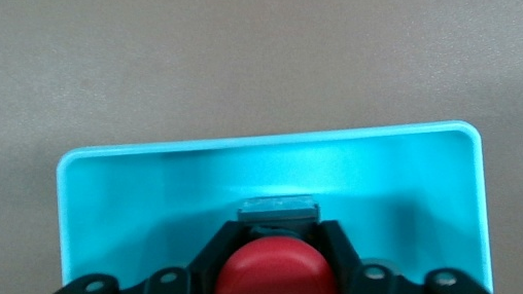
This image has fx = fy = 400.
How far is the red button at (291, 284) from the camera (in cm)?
11.4
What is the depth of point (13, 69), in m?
0.201
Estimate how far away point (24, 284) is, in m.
0.196
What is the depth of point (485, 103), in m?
0.201
